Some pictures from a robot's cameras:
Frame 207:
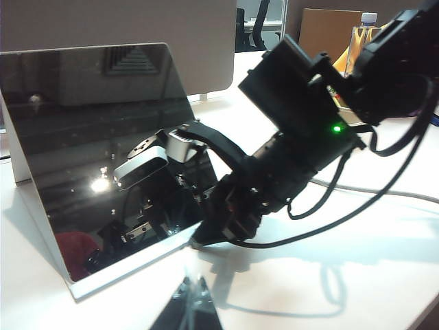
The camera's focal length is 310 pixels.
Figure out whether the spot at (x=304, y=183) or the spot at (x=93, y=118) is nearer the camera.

the spot at (x=304, y=183)

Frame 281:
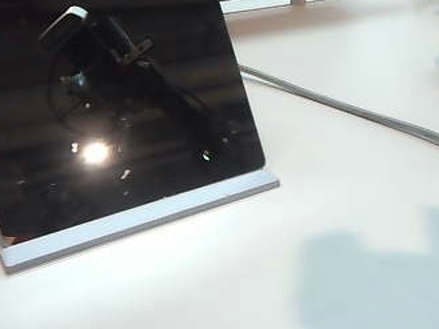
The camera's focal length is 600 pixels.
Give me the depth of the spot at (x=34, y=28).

approximately 39.6 centimeters

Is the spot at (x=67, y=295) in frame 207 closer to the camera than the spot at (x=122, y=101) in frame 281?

yep

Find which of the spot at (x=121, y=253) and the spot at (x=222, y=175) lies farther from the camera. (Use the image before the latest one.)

the spot at (x=222, y=175)

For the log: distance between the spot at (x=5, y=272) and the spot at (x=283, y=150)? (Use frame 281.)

approximately 22.6 centimeters

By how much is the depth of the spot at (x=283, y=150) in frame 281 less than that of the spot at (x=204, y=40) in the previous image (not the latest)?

30.4 centimeters

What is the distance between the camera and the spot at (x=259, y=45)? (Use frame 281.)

approximately 69.8 centimeters

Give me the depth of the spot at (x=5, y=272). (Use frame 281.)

approximately 35.7 centimeters

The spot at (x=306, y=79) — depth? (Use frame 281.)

approximately 61.4 centimeters

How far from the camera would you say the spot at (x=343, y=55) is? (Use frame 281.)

approximately 67.6 centimeters

